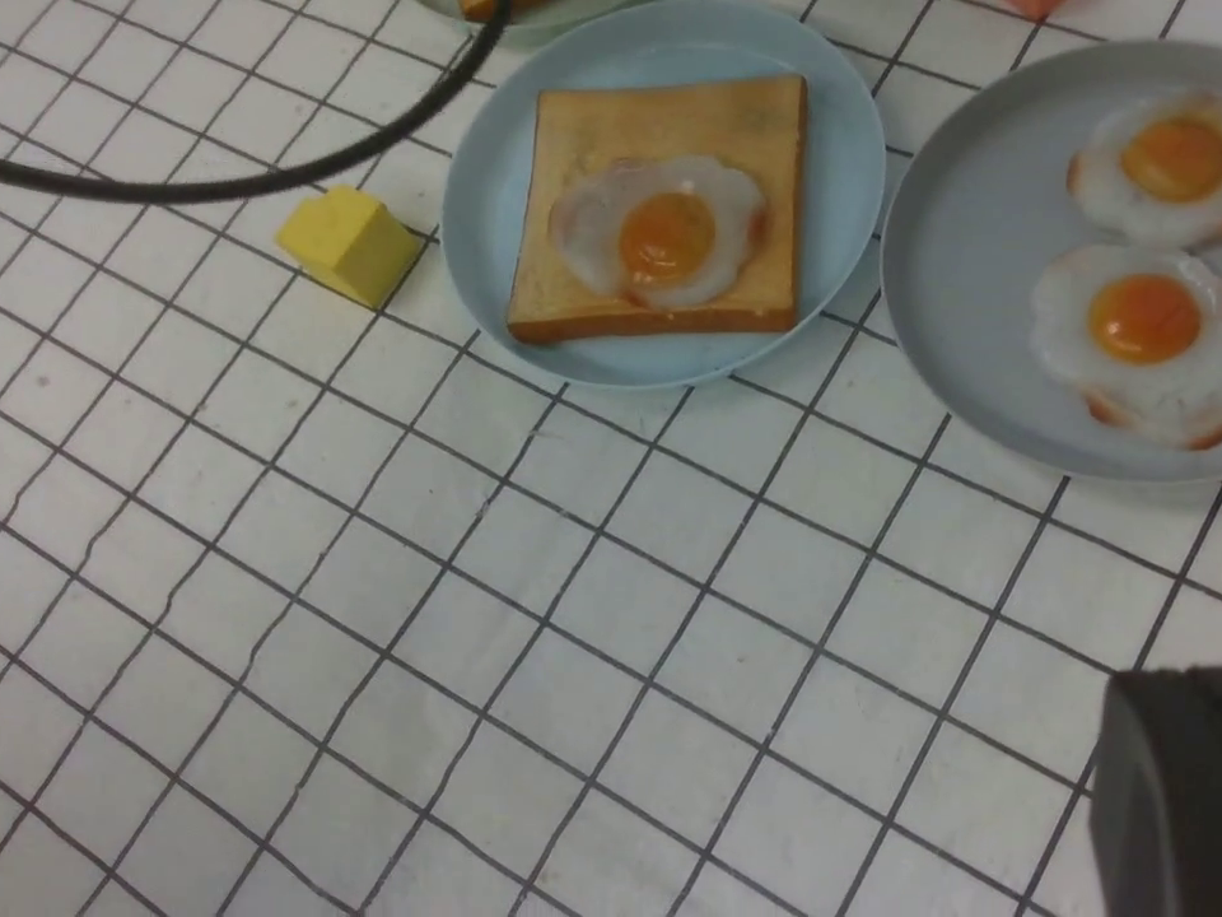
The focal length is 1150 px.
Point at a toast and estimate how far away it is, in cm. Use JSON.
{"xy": [738, 122], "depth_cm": 47.7}
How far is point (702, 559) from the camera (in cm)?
43.1
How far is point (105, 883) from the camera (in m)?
0.432
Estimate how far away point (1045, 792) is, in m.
0.377
